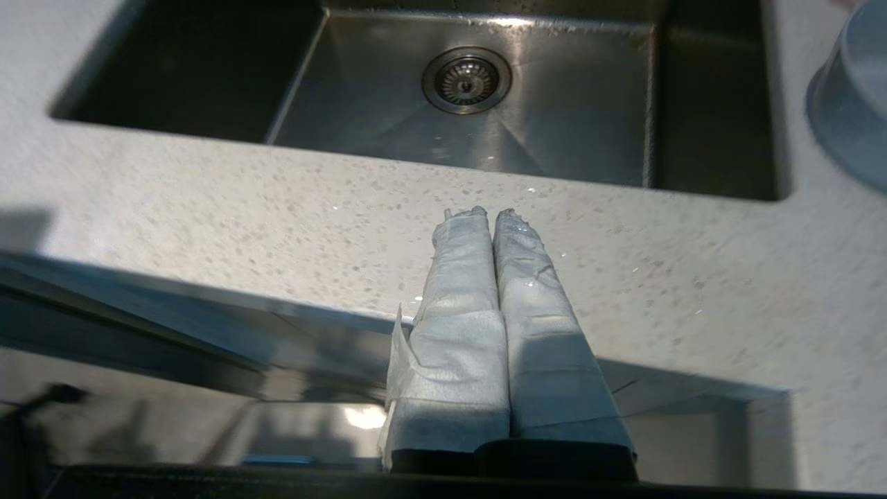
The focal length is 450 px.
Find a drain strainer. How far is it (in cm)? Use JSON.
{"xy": [466, 78], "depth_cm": 61.7}
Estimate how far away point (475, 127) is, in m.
0.58
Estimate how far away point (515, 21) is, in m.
0.64
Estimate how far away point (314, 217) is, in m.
0.27
